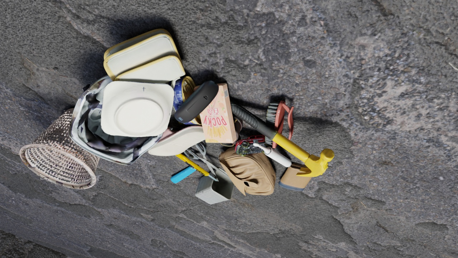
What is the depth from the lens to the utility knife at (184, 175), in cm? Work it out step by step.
Opposite edges: (171, 181), (193, 168)
Physical size across the line of sight ≈ 9.5 cm
Apparent size = √((193 − 171)² + (181 − 168)²) = 26 px
Focal length ≈ 330 px
Depth = focal length × physical size / apparent size = 330 × 9.5 / 26 = 120.6 cm
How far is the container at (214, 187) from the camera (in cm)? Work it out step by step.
Opposite edges: (197, 186), (234, 186)
Physical size across the line of sight ≈ 13.0 cm
Apparent size = 234 − 197 = 37 px
Depth = focal length × physical size / apparent size = 330 × 13.0 / 37 = 115.9 cm
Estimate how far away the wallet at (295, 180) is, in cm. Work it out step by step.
Opposite edges: (304, 165), (289, 189)
Physical size across the line of sight ≈ 9.1 cm
Apparent size = √((304 − 289)² + (189 − 165)²) = 28 px
Depth = focal length × physical size / apparent size = 330 × 9.1 / 28 = 107.2 cm
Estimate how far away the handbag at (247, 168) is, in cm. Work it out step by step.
Opposite edges: (223, 169), (274, 169)
Physical size across the line of sight ≈ 16.0 cm
Apparent size = 274 − 223 = 51 px
Depth = focal length × physical size / apparent size = 330 × 16.0 / 51 = 103.5 cm
